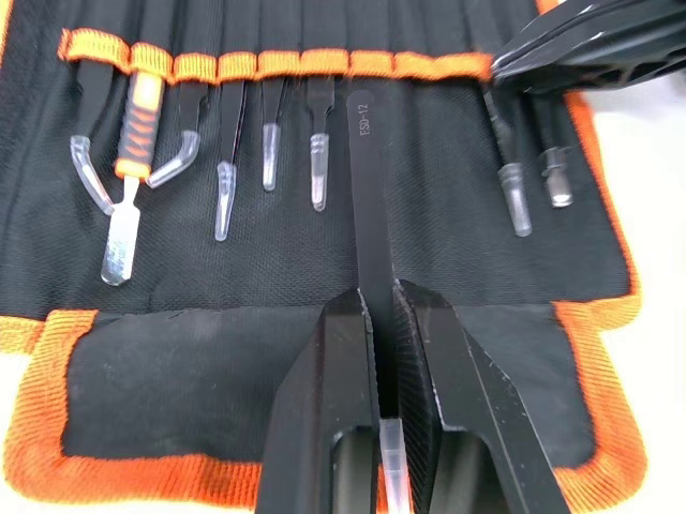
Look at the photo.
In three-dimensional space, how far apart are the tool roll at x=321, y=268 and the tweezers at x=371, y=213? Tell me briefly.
roughly 21 mm
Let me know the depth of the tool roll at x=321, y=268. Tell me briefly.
120 mm.
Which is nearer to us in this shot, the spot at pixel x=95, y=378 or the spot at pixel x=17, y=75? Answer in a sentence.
It looks like the spot at pixel x=95, y=378 is nearer.
